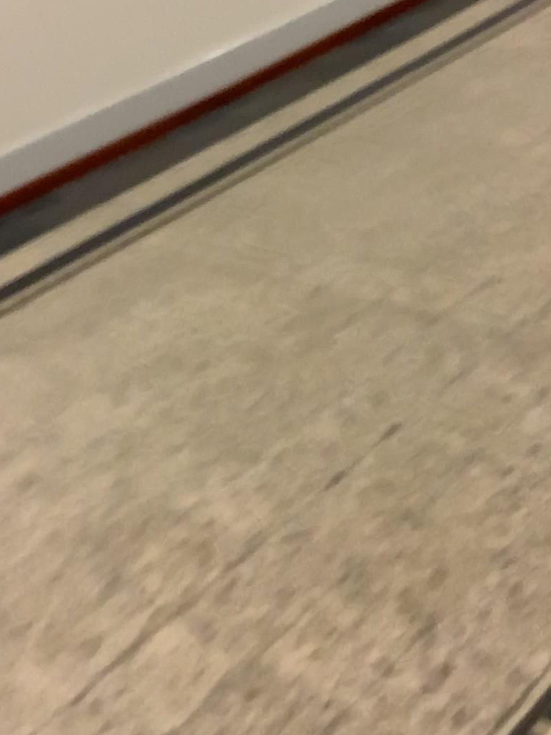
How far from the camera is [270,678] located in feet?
6.14

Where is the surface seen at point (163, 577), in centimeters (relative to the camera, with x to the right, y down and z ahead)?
(-21, 38, 215)

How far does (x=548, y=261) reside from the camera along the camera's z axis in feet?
9.28

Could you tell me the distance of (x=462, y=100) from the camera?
398cm

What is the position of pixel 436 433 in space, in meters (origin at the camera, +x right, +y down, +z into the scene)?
(0.33, 0.13, 2.34)

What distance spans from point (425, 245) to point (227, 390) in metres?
0.75

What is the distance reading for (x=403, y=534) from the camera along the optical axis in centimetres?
209

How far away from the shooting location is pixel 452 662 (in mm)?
1815

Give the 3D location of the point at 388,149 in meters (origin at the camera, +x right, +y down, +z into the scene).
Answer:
(0.37, -0.72, 3.74)

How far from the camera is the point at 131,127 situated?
4.41m

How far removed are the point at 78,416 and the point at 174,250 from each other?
0.86 metres

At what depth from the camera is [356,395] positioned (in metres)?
2.52

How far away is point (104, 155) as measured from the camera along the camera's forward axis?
4367 millimetres

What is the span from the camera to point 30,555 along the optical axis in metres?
2.30
